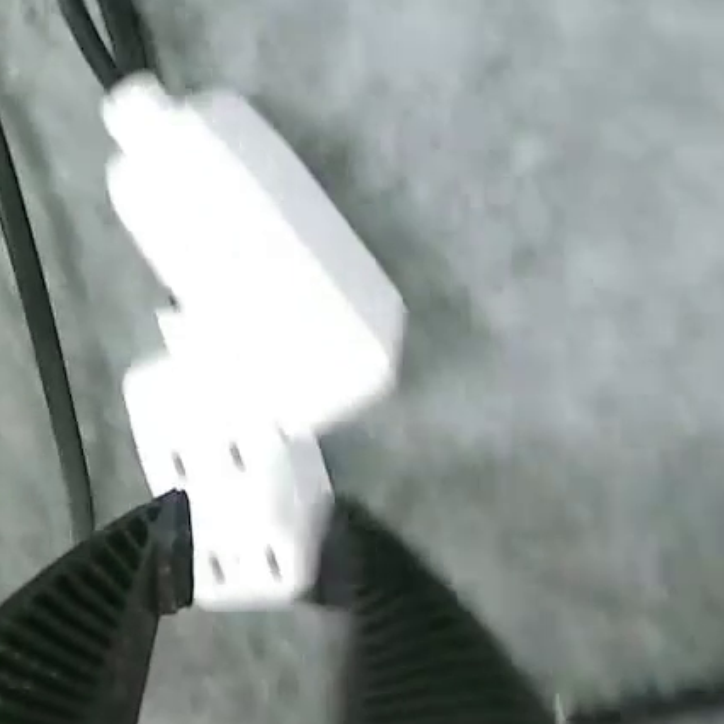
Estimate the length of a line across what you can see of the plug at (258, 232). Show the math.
Physical size: about 2.9 cm
Opposite edges: (174, 293), (320, 189)
Size in the image = sqrt((320 - 174)^2 + (293 - 189)^2) = 179 px
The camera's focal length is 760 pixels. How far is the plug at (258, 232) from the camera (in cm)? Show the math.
Depth = focal length * physical size / size in the image = 760 * 2.9 / 179 = 12.3 cm
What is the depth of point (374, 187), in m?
0.130
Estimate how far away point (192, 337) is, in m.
0.132
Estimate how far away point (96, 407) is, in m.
0.167
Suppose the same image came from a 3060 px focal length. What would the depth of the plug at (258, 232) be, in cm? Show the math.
Depth = focal length * physical size / size in the image = 3060 * 2.9 / 179 = 49.6 cm
